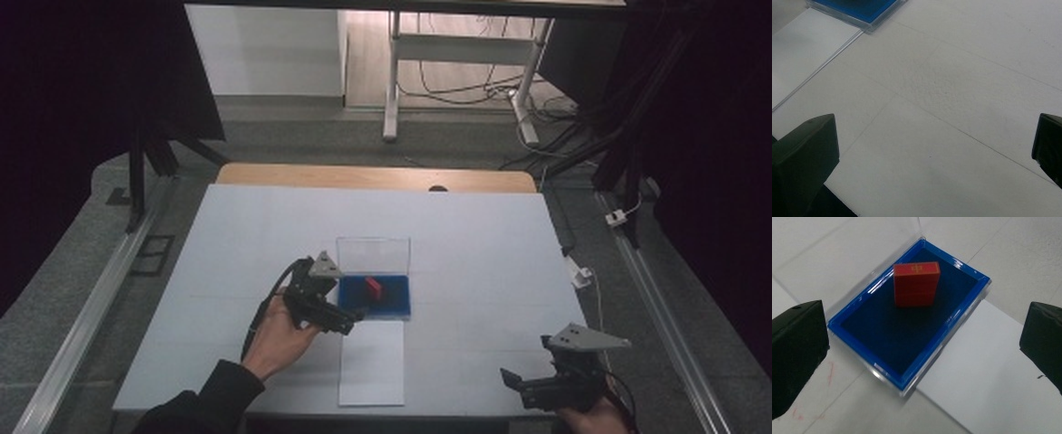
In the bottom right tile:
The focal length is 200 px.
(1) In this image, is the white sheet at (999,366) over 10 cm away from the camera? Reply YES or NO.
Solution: YES.
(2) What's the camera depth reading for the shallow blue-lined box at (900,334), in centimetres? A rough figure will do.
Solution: 16
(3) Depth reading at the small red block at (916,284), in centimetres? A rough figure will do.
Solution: 14
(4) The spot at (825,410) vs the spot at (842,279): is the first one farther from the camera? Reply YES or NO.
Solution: NO.
